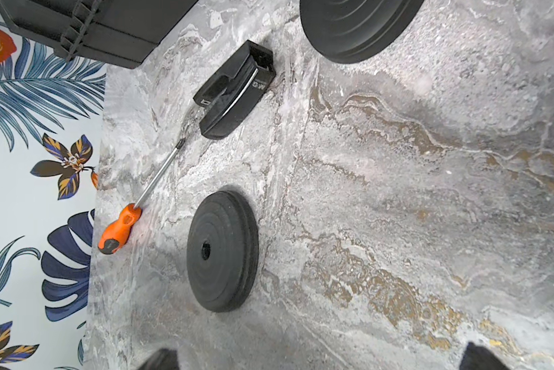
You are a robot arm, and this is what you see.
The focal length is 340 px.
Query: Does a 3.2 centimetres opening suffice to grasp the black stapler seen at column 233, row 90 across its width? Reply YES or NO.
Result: NO
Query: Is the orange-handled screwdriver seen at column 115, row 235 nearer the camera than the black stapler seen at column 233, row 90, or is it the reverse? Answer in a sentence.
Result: In this photo, of the orange-handled screwdriver seen at column 115, row 235 and the black stapler seen at column 233, row 90, the one closer to the camera is the black stapler.
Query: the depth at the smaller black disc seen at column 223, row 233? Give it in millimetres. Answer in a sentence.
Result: Relative to the camera, the smaller black disc seen at column 223, row 233 sits at a depth of 318 millimetres.
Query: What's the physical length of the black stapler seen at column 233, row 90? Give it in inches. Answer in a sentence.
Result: The true length of the black stapler seen at column 233, row 90, not its pixel size, is 4.1 inches.
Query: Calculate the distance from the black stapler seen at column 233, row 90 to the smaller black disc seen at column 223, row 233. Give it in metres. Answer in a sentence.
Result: The real-world distance between the black stapler seen at column 233, row 90 and the smaller black disc seen at column 223, row 233 is approximately 0.125 metres.
